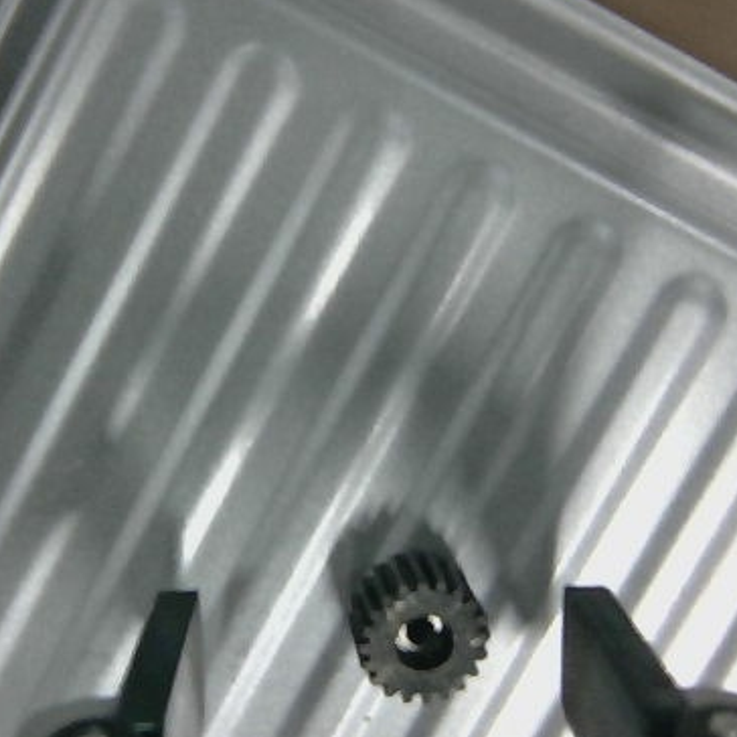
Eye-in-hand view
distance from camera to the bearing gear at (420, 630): 15.2 cm
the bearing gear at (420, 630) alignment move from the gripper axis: 0.6 cm to the right / 0.5 cm up
